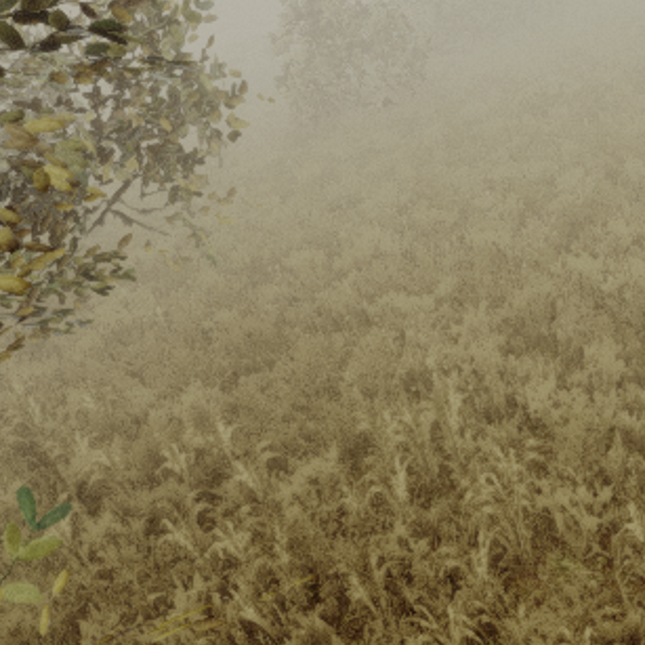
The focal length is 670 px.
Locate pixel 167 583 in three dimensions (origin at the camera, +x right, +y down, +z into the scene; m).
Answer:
(-1.06, 1.83, 4.94)

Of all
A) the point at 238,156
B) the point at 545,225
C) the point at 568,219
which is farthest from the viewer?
the point at 238,156

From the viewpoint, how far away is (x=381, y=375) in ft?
19.7

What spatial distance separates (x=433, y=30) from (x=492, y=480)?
19003 mm

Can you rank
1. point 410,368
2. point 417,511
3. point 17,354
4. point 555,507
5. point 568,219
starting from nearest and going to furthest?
point 555,507, point 417,511, point 410,368, point 568,219, point 17,354

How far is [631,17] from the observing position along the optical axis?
18291mm

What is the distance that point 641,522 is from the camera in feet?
11.8

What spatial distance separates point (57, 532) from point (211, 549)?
159 cm

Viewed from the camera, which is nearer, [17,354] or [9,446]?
[9,446]

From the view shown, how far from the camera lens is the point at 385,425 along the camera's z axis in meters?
5.14

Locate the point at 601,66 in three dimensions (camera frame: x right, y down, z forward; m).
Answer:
(5.55, -5.09, 12.65)

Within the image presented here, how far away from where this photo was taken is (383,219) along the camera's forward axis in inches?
370

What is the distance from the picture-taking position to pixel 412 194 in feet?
33.2

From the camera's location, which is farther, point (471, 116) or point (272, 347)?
point (471, 116)

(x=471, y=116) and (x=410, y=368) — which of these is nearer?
(x=410, y=368)

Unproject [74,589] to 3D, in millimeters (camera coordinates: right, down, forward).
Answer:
(-1764, 1930, 5174)

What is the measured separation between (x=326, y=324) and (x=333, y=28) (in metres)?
10.7

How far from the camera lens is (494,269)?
24.1ft

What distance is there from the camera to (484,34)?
2065cm

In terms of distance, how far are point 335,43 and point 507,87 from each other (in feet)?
14.6

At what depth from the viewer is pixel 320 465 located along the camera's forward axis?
197 inches

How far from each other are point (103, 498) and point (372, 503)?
264 cm

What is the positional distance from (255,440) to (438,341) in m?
2.03
